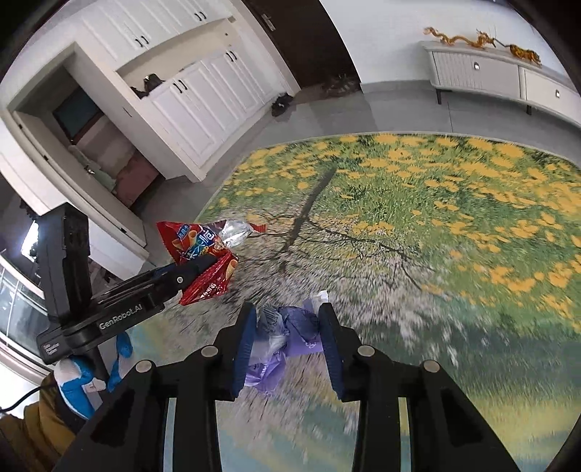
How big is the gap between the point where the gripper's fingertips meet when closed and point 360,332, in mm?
57

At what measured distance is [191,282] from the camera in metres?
0.155

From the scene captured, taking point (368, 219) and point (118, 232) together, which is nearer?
point (368, 219)

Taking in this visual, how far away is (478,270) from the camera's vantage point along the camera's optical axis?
0.120 m

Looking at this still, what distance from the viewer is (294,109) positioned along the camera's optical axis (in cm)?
183.6

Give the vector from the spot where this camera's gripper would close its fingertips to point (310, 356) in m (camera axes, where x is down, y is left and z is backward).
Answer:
(0.040, -0.016, -0.024)

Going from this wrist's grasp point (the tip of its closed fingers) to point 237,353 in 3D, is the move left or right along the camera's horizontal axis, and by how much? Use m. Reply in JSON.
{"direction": "left", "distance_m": 0.019}

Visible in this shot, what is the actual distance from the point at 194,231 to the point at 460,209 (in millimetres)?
227

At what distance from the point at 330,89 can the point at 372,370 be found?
212.8 centimetres

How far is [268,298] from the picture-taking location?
0.201m

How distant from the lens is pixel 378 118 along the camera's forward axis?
1122 millimetres

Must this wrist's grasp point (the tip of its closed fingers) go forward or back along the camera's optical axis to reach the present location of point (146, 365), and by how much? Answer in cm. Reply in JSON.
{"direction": "back", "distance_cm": 6.7}

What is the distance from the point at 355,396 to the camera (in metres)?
0.061

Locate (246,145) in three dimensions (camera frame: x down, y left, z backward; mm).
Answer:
(-930, 352, -1767)

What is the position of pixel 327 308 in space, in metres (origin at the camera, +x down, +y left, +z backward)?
(0.027, -0.020, -0.107)

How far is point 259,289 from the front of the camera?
8.34 inches

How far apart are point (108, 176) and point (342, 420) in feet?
11.085

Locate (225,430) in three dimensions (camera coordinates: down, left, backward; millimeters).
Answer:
(152, 52, -142)

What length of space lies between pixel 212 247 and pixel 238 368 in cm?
11.8

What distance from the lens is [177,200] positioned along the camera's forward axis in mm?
1876

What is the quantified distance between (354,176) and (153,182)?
3.664 m

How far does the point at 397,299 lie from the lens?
0.475 ft

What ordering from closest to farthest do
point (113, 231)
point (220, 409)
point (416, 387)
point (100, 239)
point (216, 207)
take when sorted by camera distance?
point (416, 387) → point (220, 409) → point (216, 207) → point (100, 239) → point (113, 231)

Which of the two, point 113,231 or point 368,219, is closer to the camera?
point 368,219

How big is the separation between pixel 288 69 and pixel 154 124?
5.619 ft

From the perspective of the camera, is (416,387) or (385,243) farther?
(385,243)

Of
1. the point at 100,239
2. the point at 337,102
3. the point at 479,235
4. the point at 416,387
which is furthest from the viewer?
the point at 337,102
